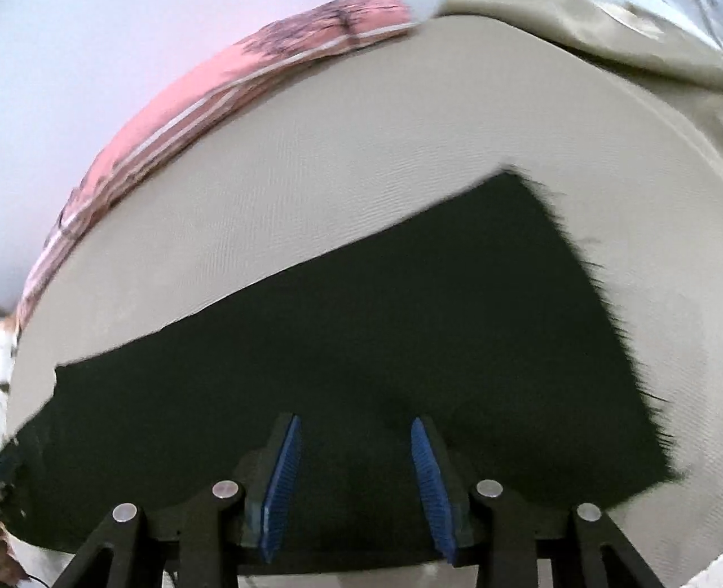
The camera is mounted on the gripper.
The depth of the pants seen at column 357, row 358 is 187 mm.
The photo places the spot at column 133, row 488 at a depth of 187 mm.
In the real scene, the pants seen at column 357, row 358 and the spot at column 506, row 504 are separated by 127 mm, point to point.
In camera coordinates, the spot at column 80, row 395 has a depth of 256 mm.
The distance from the camera to the spot at column 506, row 504 is 66 mm.
